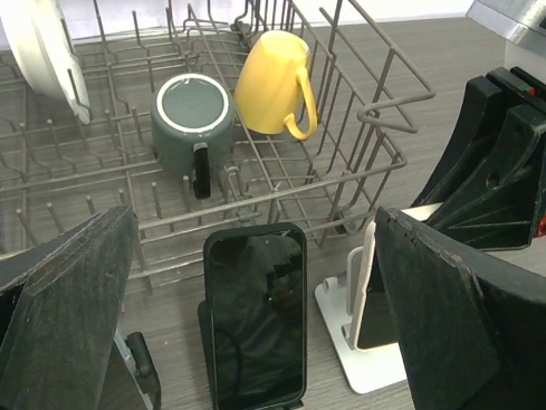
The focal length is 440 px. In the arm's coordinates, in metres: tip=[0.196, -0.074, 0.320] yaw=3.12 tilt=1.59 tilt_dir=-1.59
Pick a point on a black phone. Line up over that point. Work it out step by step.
Black phone: at (255, 317)
Spot straight below the gripper: (227, 391)
Error right in the picture ≈ 0.017 m
Error up in the picture ≈ 0.040 m
Picture right, in the arm's axes = (cos(yaw), sin(yaw)) = (cos(3.12), sin(3.12)) = (-1.000, 0.022)
Picture up, in the arm's axes = (-sin(yaw), cos(yaw)) = (-0.022, -1.000)
Move = error right × picture right + error up × picture up = 0.017 × (-1.000, 0.022) + 0.040 × (-0.022, -1.000) = (-0.018, -0.040) m
Target = tip + move = (0.196, -0.074) + (-0.018, -0.040) = (0.178, -0.114) m
Length of the move = √((-0.018)² + (-0.040)²) = 0.044 m
Lined up already (within 0.02 m)? 0.044 ≥ 0.02, so no
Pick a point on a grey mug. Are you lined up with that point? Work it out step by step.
Grey mug: at (191, 122)
Spot straight below the gripper: (227, 391)
Error right in the picture ≈ -0.048 m
Error up in the picture ≈ 0.227 m
Picture right, in the arm's axes = (cos(yaw), sin(yaw)) = (cos(3.12), sin(3.12)) = (-1.000, 0.022)
Picture up, in the arm's axes = (-sin(yaw), cos(yaw)) = (-0.022, -1.000)
Move = error right × picture right + error up × picture up = -0.048 × (-1.000, 0.022) + 0.227 × (-0.022, -1.000) = (0.043, -0.228) m
Target = tip + move = (0.196, -0.074) + (0.043, -0.228) = (0.239, -0.302) m
Length of the move = √(0.043² + (-0.228)²) = 0.232 m
Lined up (within 0.02 m)? 0.232 ≥ 0.02, so no
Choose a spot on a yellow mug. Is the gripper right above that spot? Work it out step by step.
Yellow mug: at (275, 83)
Spot straight below the gripper: (227, 391)
Error right in the picture ≈ 0.037 m
Error up in the picture ≈ 0.301 m
Picture right, in the arm's axes = (cos(yaw), sin(yaw)) = (cos(3.12), sin(3.12)) = (-1.000, 0.022)
Picture up, in the arm's axes = (-sin(yaw), cos(yaw)) = (-0.022, -1.000)
Move = error right × picture right + error up × picture up = 0.037 × (-1.000, 0.022) + 0.301 × (-0.022, -1.000) = (-0.044, -0.300) m
Target = tip + move = (0.196, -0.074) + (-0.044, -0.300) = (0.152, -0.374) m
Length of the move = √((-0.044)² + (-0.300)²) = 0.303 m
Lined up (within 0.02 m)? 0.303 ≥ 0.02, so no
